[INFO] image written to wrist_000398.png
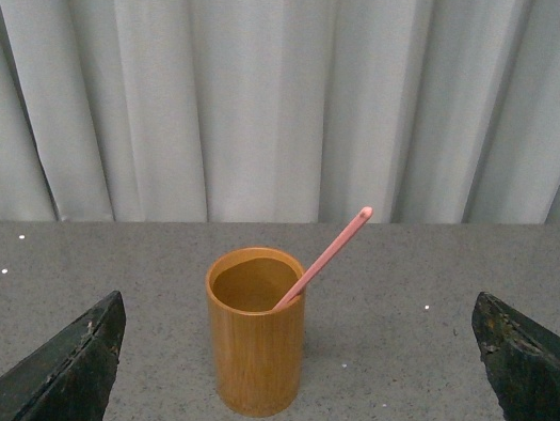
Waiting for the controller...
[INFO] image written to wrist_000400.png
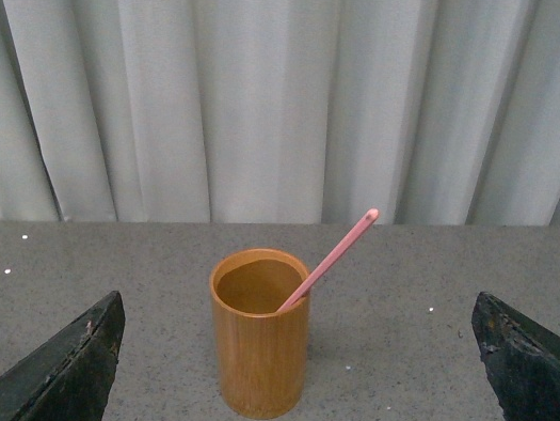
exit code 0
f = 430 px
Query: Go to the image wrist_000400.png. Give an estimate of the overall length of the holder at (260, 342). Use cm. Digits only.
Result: 14.8
